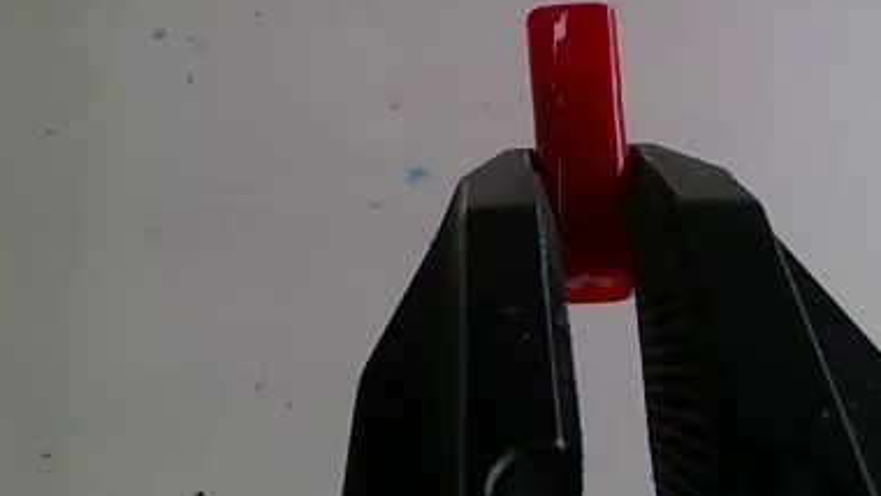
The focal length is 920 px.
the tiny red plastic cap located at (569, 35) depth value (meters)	0.104
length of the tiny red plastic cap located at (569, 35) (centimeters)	3.3
